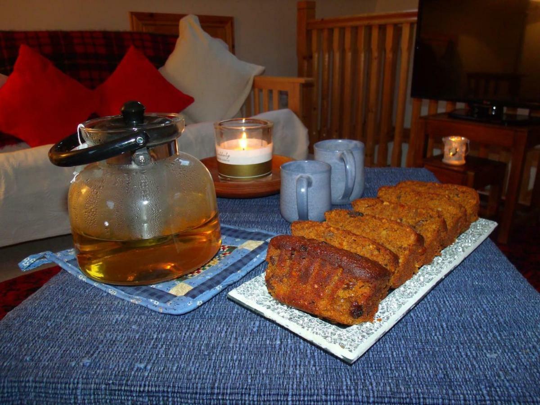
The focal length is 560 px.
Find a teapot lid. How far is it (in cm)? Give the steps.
Position in the image: (132, 124)
Opposite edges: (78, 128), (183, 123)
Apparent span = √((183 − 78)² + (128 − 123)²) = 105 px
Actual span ≈ 10.8 cm
Distance = focal length × actual span ÷ apparent span = 560 × 10.8 ÷ 105 = 57.6 cm
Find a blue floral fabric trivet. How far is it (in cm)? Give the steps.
Position in the image: (183, 286)
Opposite edges: (21, 269), (265, 256)
Apparent span = √((265 − 21)² + (269 − 256)²) = 244 px
Actual span ≈ 26.9 cm
Distance = focal length × actual span ÷ apparent span = 560 × 26.9 ÷ 244 = 61.7 cm
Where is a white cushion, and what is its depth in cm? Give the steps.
Position in the image: (208, 73)
Opposite edges: (180, 20), (235, 113)
Apparent span = √((235 − 180)² + (113 − 20)²) = 108 px
Actual span ≈ 35.9 cm
Distance = focal length × actual span ÷ apparent span = 560 × 35.9 ÷ 108 = 186.1 cm
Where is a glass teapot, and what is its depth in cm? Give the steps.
Position in the image: (137, 199)
Opposite edges: (107, 118), (168, 278)
Apparent span = √((168 − 107)² + (278 − 118)²) = 171 px
Actual span ≈ 18.2 cm
Distance = focal length × actual span ÷ apparent span = 560 × 18.2 ÷ 171 = 59.6 cm
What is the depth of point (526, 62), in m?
1.654
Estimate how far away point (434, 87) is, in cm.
194.0
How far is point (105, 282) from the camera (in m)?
0.607
